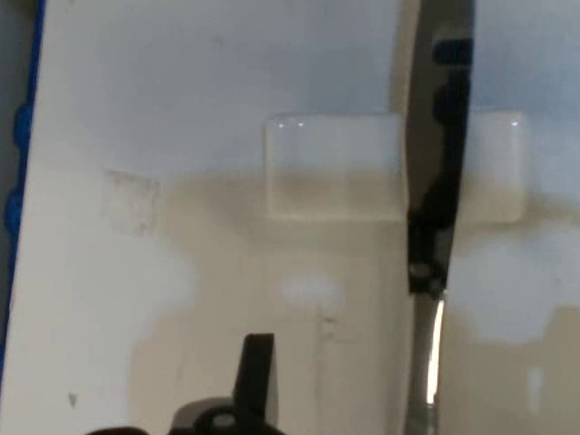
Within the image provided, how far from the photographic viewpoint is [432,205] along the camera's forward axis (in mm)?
228

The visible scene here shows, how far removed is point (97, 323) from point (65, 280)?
0.02 meters

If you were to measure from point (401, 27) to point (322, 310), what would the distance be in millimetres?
91

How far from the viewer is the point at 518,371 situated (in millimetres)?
244

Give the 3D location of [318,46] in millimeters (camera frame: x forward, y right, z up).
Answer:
(252, 9, 53)

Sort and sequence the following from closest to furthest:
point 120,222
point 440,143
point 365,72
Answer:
1. point 440,143
2. point 365,72
3. point 120,222

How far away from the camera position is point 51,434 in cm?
28.0

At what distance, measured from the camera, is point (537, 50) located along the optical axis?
0.24m

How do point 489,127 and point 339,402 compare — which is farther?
point 339,402

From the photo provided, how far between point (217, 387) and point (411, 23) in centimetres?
13.0

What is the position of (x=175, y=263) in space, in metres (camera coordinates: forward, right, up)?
(0.266, -0.037, -0.015)

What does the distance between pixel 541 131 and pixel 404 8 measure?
55 millimetres

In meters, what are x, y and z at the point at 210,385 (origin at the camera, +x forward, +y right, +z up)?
(0.266, -0.026, -0.055)

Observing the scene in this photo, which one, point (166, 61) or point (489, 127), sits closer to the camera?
point (489, 127)

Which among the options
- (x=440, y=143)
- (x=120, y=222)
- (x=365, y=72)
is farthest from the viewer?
(x=120, y=222)

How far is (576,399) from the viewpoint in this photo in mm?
241

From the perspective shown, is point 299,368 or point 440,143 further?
point 299,368

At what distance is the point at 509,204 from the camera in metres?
0.23

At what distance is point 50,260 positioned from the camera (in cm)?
27.6

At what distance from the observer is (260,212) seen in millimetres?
259

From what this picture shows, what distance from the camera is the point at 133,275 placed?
0.27 meters

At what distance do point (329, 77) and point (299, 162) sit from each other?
0.03 m
